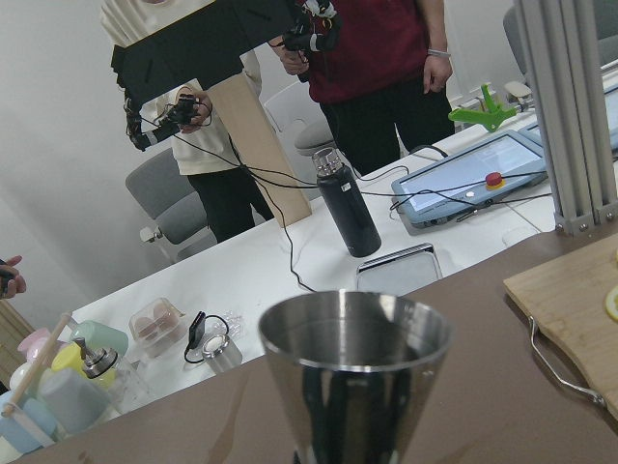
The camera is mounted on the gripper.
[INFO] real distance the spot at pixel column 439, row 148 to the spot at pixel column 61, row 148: 1.96 metres
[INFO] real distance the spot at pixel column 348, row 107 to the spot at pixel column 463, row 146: 0.42 metres
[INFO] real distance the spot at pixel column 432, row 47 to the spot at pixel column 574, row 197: 0.93 metres
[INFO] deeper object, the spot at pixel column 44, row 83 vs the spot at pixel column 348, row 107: the spot at pixel column 44, row 83
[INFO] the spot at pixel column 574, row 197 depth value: 0.52 metres
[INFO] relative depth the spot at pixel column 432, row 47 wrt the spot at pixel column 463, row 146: 0.18 metres
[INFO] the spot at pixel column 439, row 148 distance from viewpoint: 1.16 metres
